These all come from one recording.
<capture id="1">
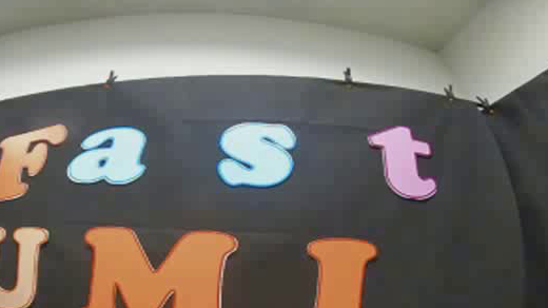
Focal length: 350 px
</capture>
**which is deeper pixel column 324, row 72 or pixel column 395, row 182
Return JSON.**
{"result": "pixel column 324, row 72"}

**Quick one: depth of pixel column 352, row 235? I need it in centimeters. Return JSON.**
{"result_cm": 71.7}

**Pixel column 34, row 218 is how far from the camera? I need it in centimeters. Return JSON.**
{"result_cm": 68.9}

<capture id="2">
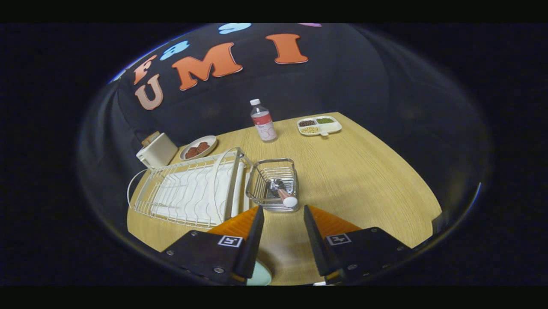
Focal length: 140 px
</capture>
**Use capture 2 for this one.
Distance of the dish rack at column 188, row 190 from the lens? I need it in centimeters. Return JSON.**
{"result_cm": 35.7}

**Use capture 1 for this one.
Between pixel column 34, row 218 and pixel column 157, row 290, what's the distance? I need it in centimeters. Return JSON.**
{"result_cm": 39.0}

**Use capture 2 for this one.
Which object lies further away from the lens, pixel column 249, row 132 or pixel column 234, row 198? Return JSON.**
{"result": "pixel column 249, row 132"}

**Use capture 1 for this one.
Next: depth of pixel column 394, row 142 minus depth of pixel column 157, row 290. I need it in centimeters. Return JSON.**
{"result_cm": 23.2}

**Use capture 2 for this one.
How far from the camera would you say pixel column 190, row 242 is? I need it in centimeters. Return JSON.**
{"result_cm": 6.1}

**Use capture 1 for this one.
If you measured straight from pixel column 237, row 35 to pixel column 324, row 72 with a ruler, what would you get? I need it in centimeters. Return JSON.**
{"result_cm": 42.6}

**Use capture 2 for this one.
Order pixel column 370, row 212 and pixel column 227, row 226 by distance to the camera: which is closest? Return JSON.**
{"result": "pixel column 227, row 226"}

